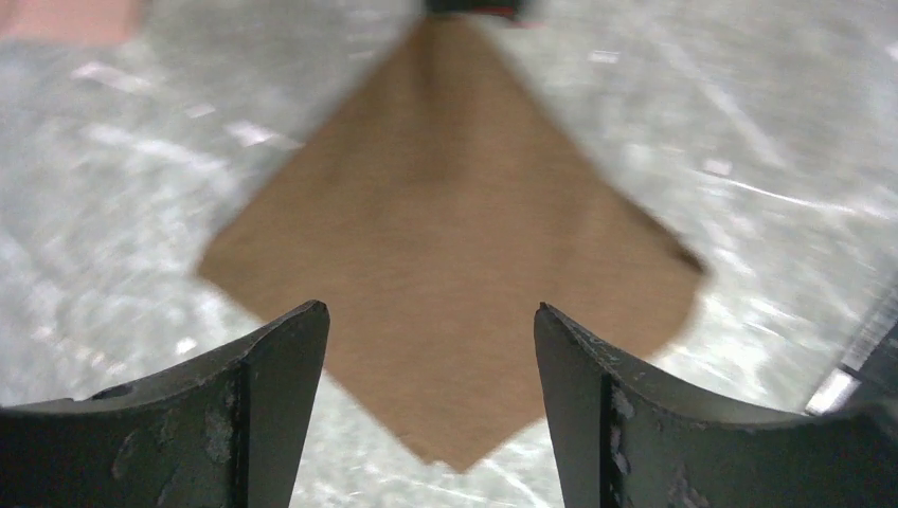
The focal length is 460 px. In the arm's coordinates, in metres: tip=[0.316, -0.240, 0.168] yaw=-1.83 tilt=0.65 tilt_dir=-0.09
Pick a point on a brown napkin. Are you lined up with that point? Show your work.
Brown napkin: pixel (437, 219)
Where the gripper would land if it went straight down: (468, 227)
Offset right in the image ≈ -0.020 m
Offset up in the image ≈ 0.005 m
Image right, in the arm's axes = (cos(yaw), sin(yaw)) = (cos(-1.83), sin(-1.83)) = (-0.256, -0.967)
Image up, in the arm's axes = (-sin(yaw), cos(yaw)) = (0.967, -0.256)
Move = offset right × image right + offset up × image up = -0.020 × (-0.256, -0.967) + 0.005 × (0.967, -0.256) = (0.010, 0.018) m
Target = tip + move = (0.316, -0.240) + (0.010, 0.018) = (0.326, -0.222) m
Length of the move = √(0.010² + 0.018²) = 0.021 m
Lined up (within 0.02 m)? 0.021 ≥ 0.02, so no
